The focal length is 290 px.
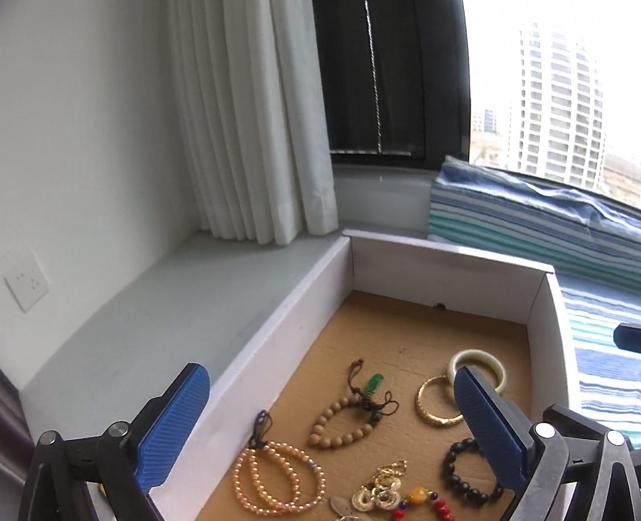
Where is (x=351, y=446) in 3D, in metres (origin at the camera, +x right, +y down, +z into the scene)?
(0.030, 0.185, 0.250)

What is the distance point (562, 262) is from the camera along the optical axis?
433 millimetres

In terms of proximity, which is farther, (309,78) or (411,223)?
(411,223)

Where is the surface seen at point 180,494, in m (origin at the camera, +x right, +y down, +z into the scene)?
(-0.124, 0.197, 0.170)

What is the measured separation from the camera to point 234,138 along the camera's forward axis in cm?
54.5

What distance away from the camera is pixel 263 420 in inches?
10.68

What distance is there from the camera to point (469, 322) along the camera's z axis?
0.370m

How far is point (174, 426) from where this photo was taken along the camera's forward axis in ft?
0.248

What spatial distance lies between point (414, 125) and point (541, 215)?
13.74 inches

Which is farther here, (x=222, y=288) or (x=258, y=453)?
(x=222, y=288)

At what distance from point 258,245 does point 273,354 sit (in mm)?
395

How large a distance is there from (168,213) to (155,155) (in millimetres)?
154

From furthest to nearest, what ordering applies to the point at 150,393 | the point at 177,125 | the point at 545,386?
the point at 177,125, the point at 150,393, the point at 545,386

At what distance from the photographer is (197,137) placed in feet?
1.865

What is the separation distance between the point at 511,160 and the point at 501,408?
68.8 centimetres

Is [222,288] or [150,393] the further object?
[222,288]

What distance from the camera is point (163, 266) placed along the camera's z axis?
0.629 meters

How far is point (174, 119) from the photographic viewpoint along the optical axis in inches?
23.96

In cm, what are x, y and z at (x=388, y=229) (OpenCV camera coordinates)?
(14.6, -6.9, 62.3)

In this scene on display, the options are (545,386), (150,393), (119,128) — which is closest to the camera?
(545,386)

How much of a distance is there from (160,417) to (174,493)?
186 millimetres

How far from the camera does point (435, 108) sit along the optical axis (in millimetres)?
559

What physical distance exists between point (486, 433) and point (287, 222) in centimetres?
56.7
